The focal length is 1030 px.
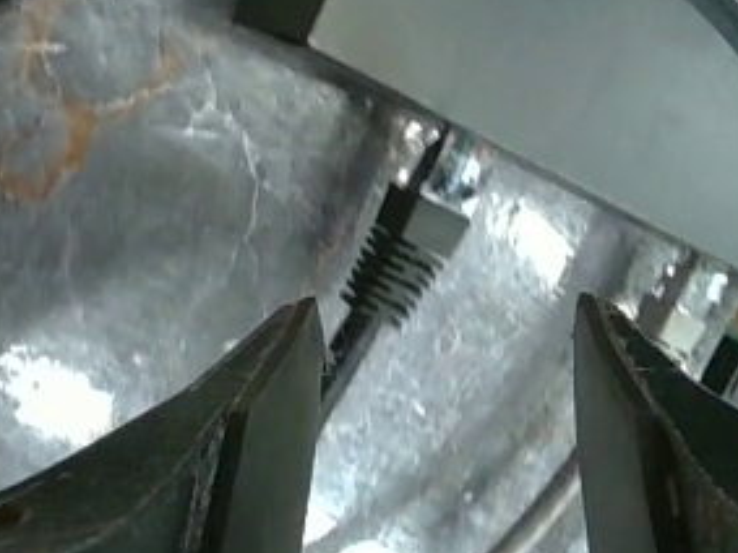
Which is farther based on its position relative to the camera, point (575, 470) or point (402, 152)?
point (575, 470)

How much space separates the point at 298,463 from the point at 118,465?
1.53 inches

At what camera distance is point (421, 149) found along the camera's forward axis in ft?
0.600

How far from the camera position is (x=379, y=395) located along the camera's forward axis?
0.198 m

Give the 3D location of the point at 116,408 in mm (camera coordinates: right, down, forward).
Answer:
(-40, 21, 170)

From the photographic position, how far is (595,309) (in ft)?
0.455

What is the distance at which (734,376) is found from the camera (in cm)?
23.1

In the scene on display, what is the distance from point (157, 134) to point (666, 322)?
0.111 meters

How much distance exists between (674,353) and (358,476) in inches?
2.77

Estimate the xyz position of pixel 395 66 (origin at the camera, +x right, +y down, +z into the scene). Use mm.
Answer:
(4, -30, 144)

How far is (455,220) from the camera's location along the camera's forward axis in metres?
0.170

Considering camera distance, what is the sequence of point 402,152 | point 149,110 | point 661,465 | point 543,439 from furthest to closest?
point 543,439 → point 402,152 → point 149,110 → point 661,465

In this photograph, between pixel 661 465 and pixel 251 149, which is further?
pixel 251 149

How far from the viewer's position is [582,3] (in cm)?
15.8

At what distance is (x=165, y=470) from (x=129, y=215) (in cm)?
7.9

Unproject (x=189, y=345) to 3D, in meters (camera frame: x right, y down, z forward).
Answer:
(-0.029, 0.011, 0.173)

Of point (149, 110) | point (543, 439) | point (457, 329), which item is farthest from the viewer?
point (543, 439)

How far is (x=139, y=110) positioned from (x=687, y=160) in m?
0.097

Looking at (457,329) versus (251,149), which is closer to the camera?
(251,149)

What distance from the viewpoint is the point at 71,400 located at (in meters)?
0.166

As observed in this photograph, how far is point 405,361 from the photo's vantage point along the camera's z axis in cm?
19.8

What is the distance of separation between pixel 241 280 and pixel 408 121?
0.040m

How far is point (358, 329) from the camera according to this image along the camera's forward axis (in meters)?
0.172
